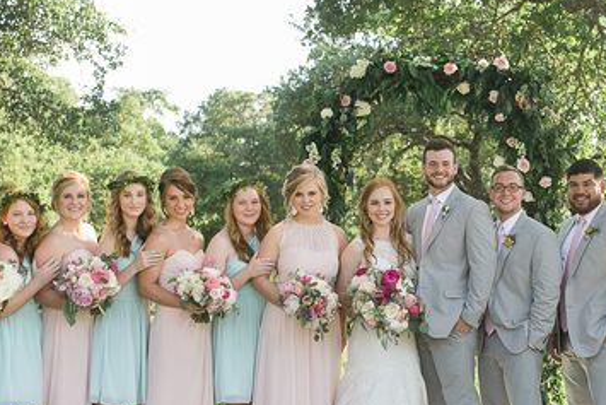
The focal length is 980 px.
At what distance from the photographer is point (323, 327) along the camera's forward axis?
703cm

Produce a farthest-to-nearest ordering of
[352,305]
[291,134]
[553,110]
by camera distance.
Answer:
[291,134] → [553,110] → [352,305]

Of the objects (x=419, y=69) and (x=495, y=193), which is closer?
(x=495, y=193)

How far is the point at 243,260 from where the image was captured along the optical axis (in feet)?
24.6

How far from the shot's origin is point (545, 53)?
13.4m

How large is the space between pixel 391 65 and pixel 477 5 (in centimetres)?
436

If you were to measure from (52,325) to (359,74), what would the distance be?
354 centimetres

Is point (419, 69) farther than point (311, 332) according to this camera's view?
Yes

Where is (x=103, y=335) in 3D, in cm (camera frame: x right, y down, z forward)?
(-144, 97, 725)

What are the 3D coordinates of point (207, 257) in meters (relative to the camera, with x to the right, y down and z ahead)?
(-0.71, 0.41, 7.36)

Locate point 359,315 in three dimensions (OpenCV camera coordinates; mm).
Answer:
(405, 805, 6991)

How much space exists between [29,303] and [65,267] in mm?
441

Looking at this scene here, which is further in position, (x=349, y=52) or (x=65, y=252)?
(x=349, y=52)

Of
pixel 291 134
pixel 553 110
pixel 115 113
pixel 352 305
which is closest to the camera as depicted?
pixel 352 305

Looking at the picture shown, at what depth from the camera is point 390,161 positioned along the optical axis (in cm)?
2344

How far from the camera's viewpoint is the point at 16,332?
6971mm

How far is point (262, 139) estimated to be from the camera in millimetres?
28182

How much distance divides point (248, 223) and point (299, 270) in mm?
710

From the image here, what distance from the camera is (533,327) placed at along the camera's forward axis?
6975mm

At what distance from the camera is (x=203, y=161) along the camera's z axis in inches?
1232

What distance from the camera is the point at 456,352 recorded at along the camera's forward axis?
23.7ft

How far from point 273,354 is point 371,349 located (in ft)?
2.38

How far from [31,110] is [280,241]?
12.8m
